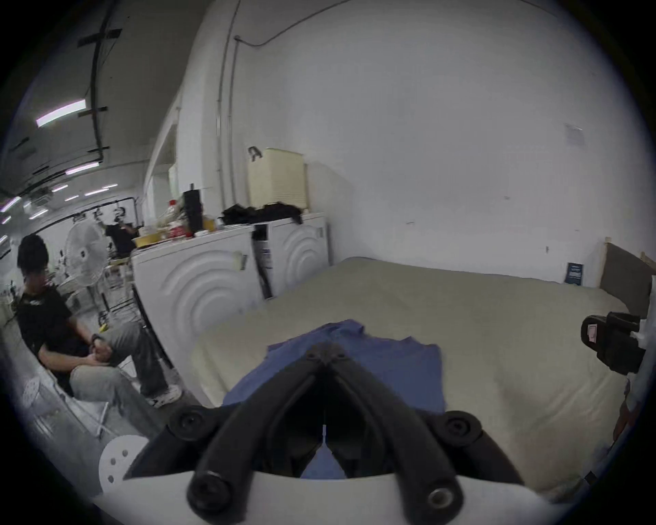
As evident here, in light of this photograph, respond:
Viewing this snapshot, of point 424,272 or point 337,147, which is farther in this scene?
point 337,147

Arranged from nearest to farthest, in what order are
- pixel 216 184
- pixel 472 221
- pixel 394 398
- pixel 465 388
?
pixel 394 398 < pixel 465 388 < pixel 472 221 < pixel 216 184

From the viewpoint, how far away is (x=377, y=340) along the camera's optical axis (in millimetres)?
529

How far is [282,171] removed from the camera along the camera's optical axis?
1235 mm

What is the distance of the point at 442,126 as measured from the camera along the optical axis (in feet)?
2.83

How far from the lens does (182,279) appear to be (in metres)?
0.60

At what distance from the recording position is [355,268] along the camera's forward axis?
1.17 m

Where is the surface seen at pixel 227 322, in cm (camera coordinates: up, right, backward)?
(-23.0, -39.4, -67.1)

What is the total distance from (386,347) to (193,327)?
72.5cm

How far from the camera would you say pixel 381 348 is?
0.50 meters

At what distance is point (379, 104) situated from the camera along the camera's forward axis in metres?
1.02

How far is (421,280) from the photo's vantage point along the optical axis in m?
0.93

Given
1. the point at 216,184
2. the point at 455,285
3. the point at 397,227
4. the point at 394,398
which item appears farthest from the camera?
the point at 216,184

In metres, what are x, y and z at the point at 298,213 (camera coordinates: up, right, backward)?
(0.308, -0.185, -1.150)

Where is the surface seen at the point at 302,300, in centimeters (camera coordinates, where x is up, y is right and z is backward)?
(-15.9, -11.0, -82.2)

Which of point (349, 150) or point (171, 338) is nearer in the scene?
point (171, 338)

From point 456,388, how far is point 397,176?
3.916 ft

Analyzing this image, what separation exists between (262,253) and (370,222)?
0.77m

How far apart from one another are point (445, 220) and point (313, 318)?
982mm

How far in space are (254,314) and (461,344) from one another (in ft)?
2.43

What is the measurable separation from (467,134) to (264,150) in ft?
4.29

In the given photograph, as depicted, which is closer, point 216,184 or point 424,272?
point 424,272

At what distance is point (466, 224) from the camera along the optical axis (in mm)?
977
